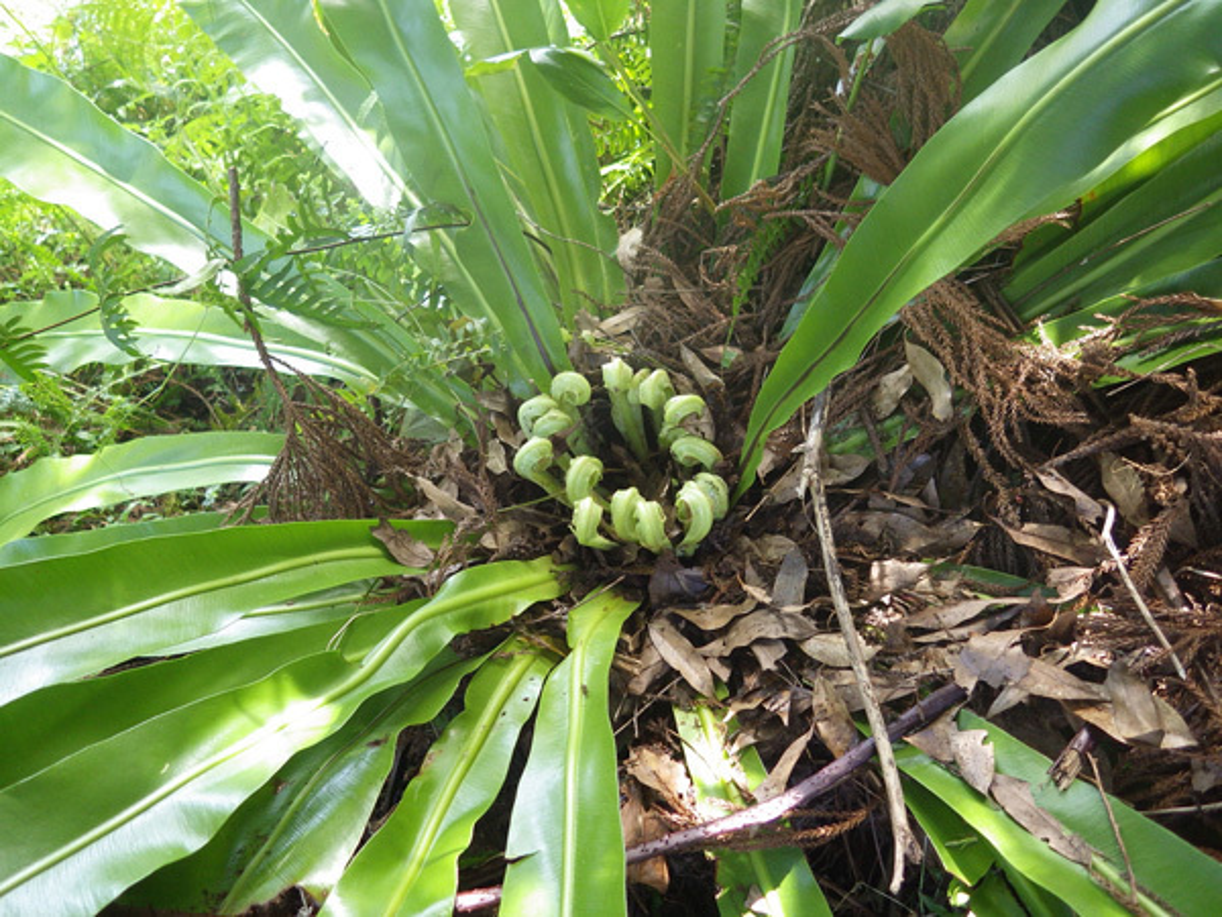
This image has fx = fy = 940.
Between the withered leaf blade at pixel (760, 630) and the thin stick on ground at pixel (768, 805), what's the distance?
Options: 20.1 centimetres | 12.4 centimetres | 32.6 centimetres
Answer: 12.4 centimetres
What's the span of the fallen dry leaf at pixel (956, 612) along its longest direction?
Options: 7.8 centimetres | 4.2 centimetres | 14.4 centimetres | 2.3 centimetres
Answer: 7.8 centimetres
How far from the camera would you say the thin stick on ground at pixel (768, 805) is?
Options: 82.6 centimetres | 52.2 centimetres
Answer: 52.2 centimetres
